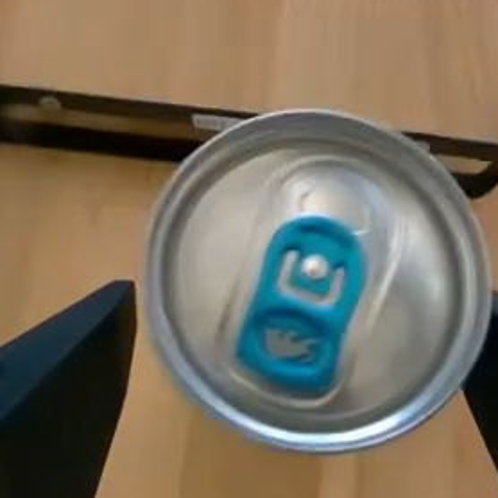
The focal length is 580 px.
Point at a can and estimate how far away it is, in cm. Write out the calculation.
Pixel: (319, 285)
Edges: (145, 282), (489, 282)
Span in pixels = 489 - 145 = 344 px
True span ≈ 4.9 cm
Depth = focal length × true span / span in pixels = 580 × 4.9 / 344 = 8.3 cm
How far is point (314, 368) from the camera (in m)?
0.08
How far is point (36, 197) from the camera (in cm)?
22.8
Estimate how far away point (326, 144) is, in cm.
9.0
